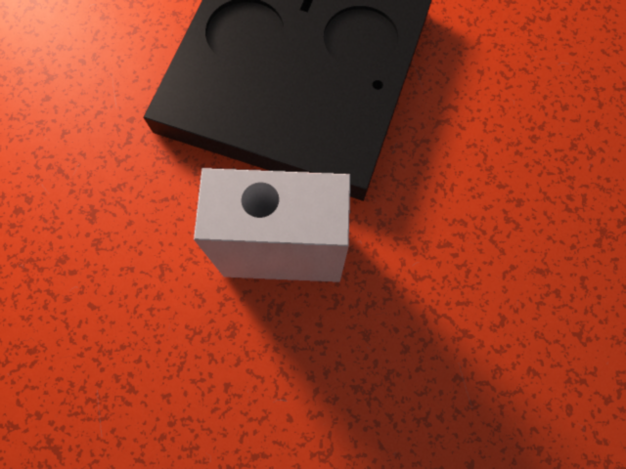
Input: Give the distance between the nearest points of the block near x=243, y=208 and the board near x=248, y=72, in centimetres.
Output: 2
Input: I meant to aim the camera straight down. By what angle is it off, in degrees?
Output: 17
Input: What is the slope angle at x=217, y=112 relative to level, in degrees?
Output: 0
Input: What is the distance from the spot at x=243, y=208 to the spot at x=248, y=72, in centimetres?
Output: 12
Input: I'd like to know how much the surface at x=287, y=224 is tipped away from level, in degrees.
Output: 0
